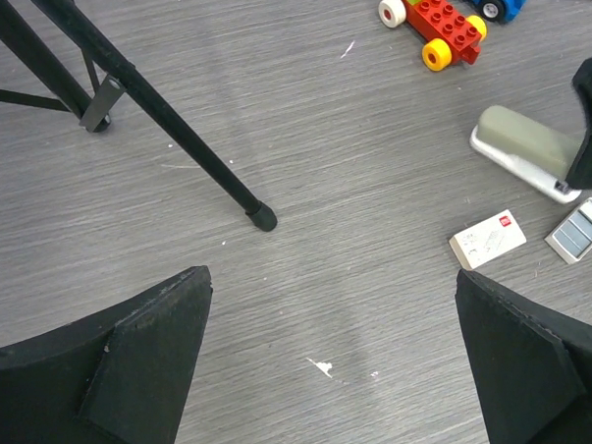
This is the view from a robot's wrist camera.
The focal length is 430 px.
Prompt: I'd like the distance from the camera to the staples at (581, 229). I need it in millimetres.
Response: 337 millimeters

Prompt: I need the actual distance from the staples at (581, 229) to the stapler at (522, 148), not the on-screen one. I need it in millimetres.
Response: 87 millimeters

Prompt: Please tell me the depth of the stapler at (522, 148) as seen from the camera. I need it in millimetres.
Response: 334 millimeters

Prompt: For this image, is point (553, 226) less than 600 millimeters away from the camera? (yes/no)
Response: yes

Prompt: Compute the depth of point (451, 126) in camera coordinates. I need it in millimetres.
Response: 380 millimeters

